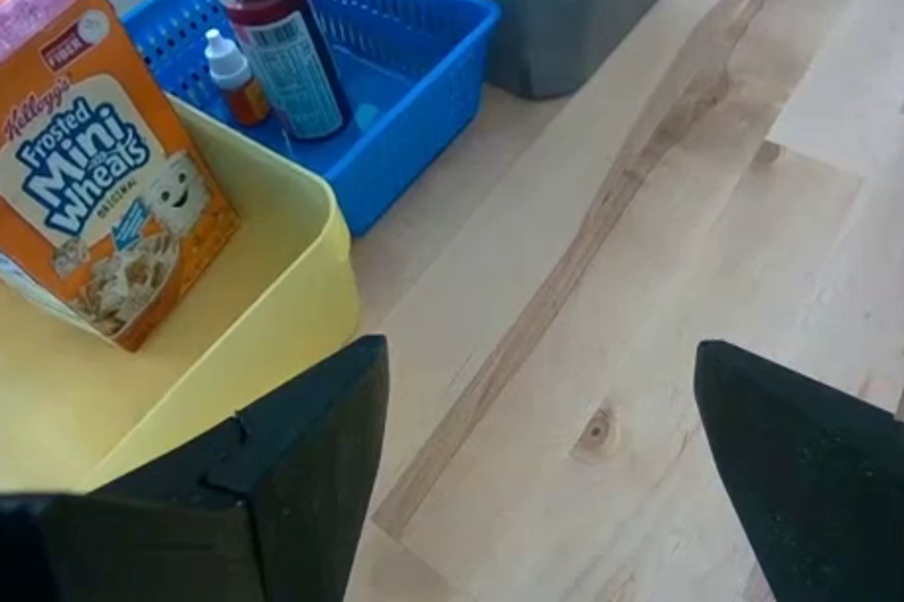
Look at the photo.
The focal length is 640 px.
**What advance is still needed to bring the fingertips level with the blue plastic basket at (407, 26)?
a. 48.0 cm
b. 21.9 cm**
b

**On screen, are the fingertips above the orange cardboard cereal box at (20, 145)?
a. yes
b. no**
b

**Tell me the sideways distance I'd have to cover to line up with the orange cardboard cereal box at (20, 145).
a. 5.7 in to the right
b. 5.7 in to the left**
b

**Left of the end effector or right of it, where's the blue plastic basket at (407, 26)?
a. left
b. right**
a

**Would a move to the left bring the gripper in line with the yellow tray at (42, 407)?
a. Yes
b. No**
a

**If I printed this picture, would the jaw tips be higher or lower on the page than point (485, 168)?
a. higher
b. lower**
b

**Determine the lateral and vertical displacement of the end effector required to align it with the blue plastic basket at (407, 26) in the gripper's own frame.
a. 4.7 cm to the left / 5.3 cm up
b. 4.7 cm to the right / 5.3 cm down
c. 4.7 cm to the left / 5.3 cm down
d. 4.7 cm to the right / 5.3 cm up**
a

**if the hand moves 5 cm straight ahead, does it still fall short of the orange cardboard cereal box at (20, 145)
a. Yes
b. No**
a

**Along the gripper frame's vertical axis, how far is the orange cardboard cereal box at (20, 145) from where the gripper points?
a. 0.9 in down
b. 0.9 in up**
b

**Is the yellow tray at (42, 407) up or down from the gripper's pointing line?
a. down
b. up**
a

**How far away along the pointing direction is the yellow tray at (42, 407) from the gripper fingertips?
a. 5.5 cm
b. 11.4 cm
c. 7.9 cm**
b

